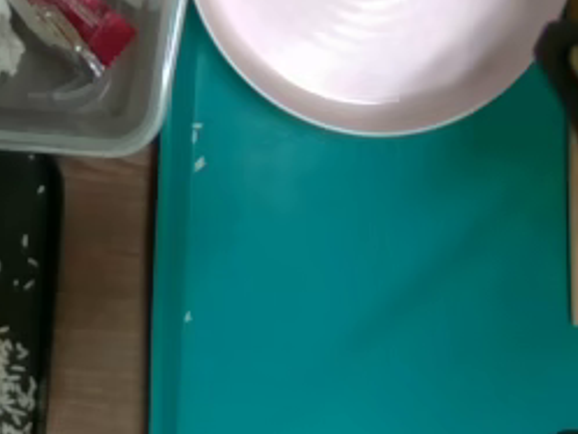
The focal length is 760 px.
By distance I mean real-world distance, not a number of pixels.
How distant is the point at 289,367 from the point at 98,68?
0.596 feet

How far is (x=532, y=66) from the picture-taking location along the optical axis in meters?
0.399

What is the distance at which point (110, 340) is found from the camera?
37.5 cm

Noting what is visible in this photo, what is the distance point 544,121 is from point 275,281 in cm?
16.0

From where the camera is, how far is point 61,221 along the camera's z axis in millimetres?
361

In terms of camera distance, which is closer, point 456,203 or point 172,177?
point 172,177

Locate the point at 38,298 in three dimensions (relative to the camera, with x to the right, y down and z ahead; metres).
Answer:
(-0.124, 0.040, 0.361)

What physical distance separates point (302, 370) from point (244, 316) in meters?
0.042

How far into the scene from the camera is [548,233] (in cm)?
41.4

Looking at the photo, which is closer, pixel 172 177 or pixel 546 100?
pixel 172 177

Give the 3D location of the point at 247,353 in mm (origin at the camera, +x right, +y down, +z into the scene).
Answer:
(-23, 70, 390)

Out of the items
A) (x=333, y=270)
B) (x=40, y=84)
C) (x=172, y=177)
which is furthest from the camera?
(x=333, y=270)

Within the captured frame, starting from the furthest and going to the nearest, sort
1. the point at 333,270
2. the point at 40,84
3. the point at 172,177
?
the point at 333,270 → the point at 172,177 → the point at 40,84

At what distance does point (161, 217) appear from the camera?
1.195 feet

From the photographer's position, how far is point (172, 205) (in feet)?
1.205

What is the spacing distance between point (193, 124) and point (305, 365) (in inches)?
5.40

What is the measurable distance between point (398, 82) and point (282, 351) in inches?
5.83

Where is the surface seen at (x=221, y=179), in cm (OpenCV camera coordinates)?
(-3.4, -1.8, 37.5)

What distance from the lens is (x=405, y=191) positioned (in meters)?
0.395

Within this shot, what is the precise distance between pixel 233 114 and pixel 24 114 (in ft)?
0.331

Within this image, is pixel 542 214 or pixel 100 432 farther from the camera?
pixel 542 214

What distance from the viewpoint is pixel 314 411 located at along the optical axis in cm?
40.3

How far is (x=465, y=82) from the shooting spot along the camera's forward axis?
1.273 feet
